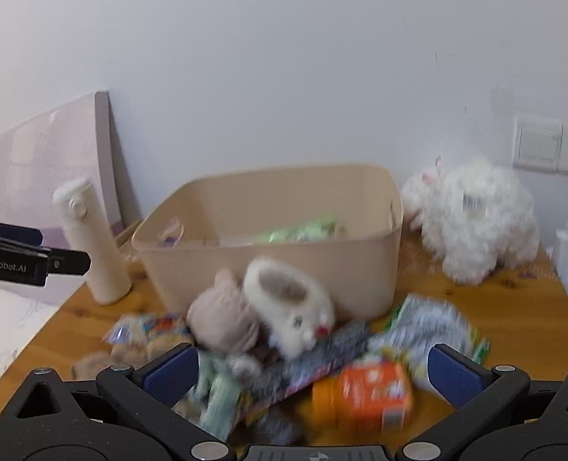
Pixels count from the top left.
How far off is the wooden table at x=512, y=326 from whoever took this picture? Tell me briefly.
Depth: 33.6 centimeters.
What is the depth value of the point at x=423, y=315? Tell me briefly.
Roughly 30.8 centimeters.
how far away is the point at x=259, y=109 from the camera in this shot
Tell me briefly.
Around 62.8 centimeters.
